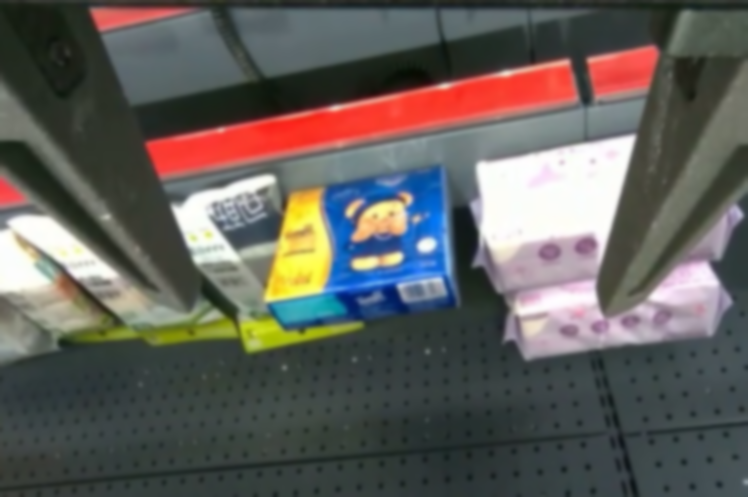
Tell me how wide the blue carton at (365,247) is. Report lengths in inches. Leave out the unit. 6.3
